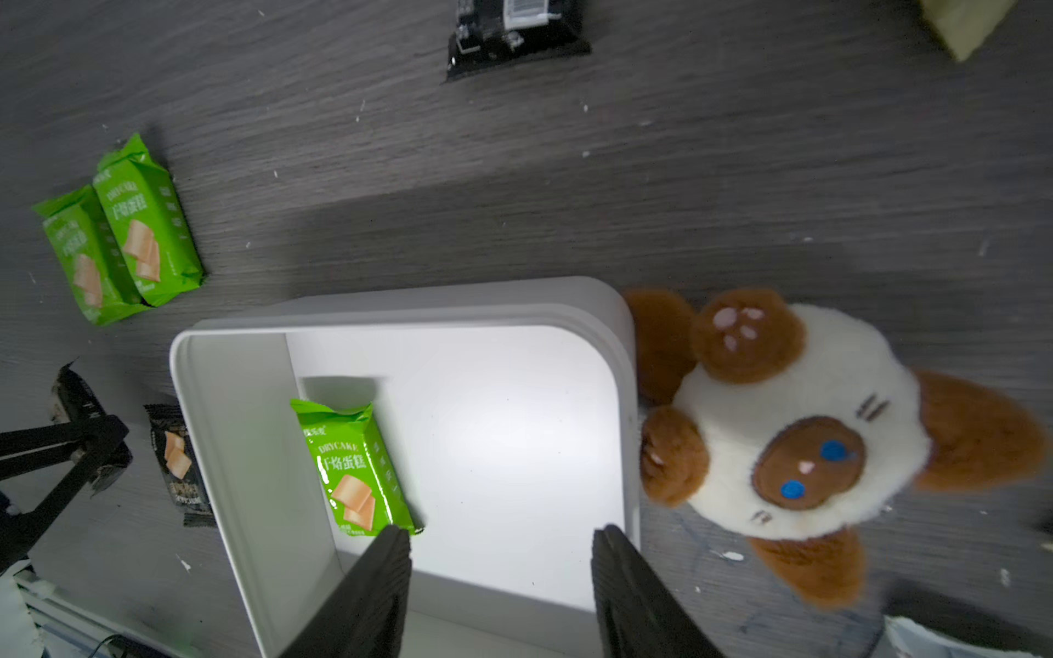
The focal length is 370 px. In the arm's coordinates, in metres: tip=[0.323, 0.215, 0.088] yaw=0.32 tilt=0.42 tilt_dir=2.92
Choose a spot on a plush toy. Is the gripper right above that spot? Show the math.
Plush toy: pixel (795, 426)
Spot straight below the gripper: (574, 414)
Gap right in the picture: about 0.069 m
Gap up in the picture: about 0.023 m, ignoring height (the point only appears below the landing spot because of the viewpoint)
Picture right, in the arm's axes = (cos(yaw), sin(yaw)) = (cos(0.32), sin(0.32)) = (0.949, 0.315)
Picture up, in the arm's axes = (-sin(yaw), cos(yaw)) = (-0.315, 0.949)
Move = gap right * picture right + gap up * picture up = 0.069 * (0.949, 0.315) + 0.023 * (-0.315, 0.949) = (0.058, 0.044) m
New position = tip + move = (0.323, 0.215) + (0.058, 0.044) = (0.381, 0.259) m
Distance to move = sqrt(0.058^2 + 0.044^2) = 0.073 m
Lined up (within 0.02 m)? 0.073 >= 0.02, so no
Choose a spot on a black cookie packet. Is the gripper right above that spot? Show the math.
Black cookie packet: pixel (170, 437)
Spot straight below the gripper: (574, 414)
Gap right in the picture: about -0.260 m
Gap up in the picture: about -0.052 m
Picture right, in the arm's axes = (cos(yaw), sin(yaw)) = (cos(0.32), sin(0.32)) = (0.949, 0.315)
Picture up, in the arm's axes = (-sin(yaw), cos(yaw)) = (-0.315, 0.949)
Move = gap right * picture right + gap up * picture up = -0.260 * (0.949, 0.315) + (-0.052) * (-0.315, 0.949) = (-0.230, -0.131) m
New position = tip + move = (0.323, 0.215) + (-0.230, -0.131) = (0.093, 0.084) m
Distance to move = sqrt((-0.230)^2 + (-0.131)^2) = 0.265 m
Lined up (within 0.02 m)? 0.265 >= 0.02, so no
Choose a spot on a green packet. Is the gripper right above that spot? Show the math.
Green packet: pixel (345, 444)
Spot straight below the gripper: (574, 414)
Gap right in the picture: about -0.110 m
Gap up in the picture: about -0.026 m
Picture right, in the arm's axes = (cos(yaw), sin(yaw)) = (cos(0.32), sin(0.32)) = (0.949, 0.315)
Picture up, in the arm's axes = (-sin(yaw), cos(yaw)) = (-0.315, 0.949)
Move = gap right * picture right + gap up * picture up = -0.110 * (0.949, 0.315) + (-0.026) * (-0.315, 0.949) = (-0.096, -0.059) m
New position = tip + move = (0.323, 0.215) + (-0.096, -0.059) = (0.227, 0.156) m
Distance to move = sqrt((-0.096)^2 + (-0.059)^2) = 0.113 m
Lined up (within 0.02 m)? 0.113 >= 0.02, so no
